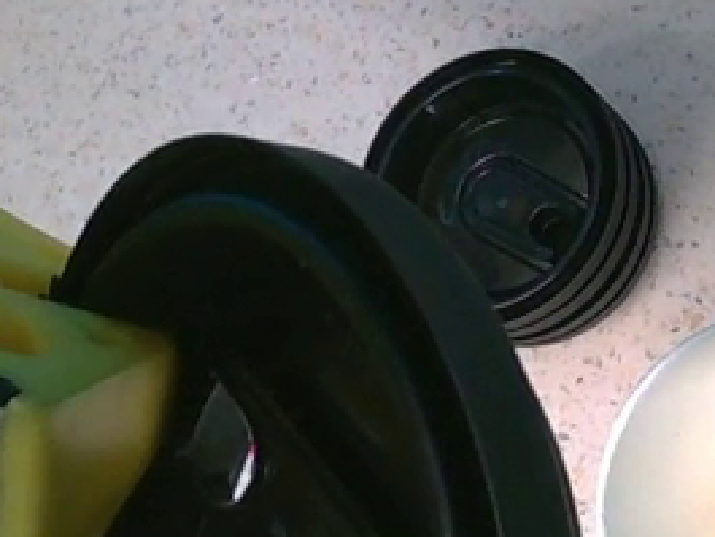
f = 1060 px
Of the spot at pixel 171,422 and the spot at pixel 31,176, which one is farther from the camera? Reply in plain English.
The spot at pixel 31,176 is further away.
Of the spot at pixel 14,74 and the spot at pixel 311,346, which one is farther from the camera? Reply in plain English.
The spot at pixel 14,74 is further away.
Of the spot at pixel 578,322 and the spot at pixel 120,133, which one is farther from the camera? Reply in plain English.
The spot at pixel 120,133 is further away.
